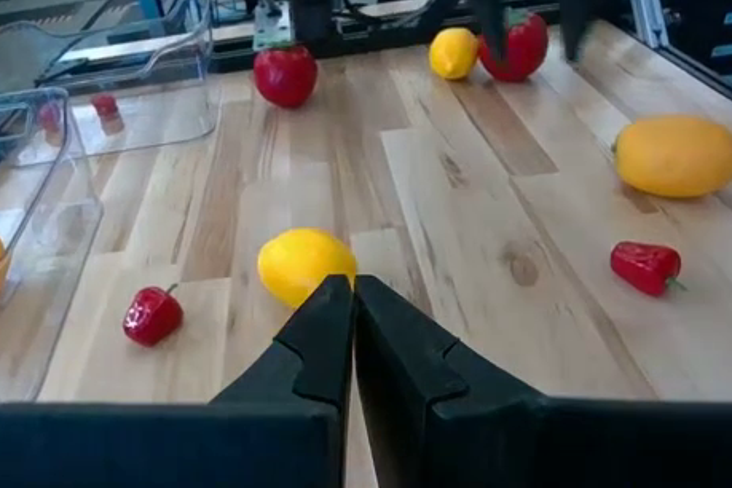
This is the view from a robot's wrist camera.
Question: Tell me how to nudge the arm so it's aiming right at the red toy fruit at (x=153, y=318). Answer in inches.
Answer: 4.2 inches left, 4.5 inches down

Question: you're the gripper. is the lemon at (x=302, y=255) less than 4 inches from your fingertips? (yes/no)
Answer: no

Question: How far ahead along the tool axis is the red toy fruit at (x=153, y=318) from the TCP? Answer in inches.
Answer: 7.1 inches

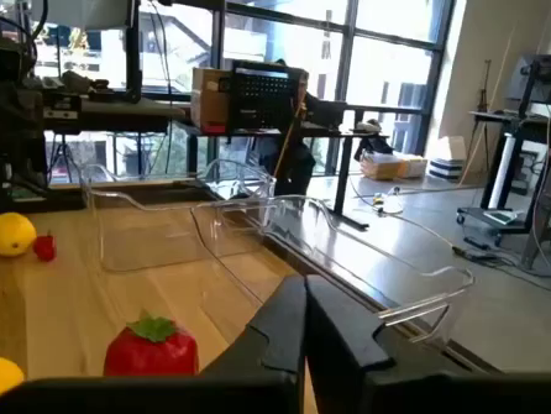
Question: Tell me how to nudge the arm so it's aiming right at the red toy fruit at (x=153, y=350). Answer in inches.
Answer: 3.7 inches left, 5.0 inches down

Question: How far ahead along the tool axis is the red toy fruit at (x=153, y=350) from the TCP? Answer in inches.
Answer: 5.4 inches

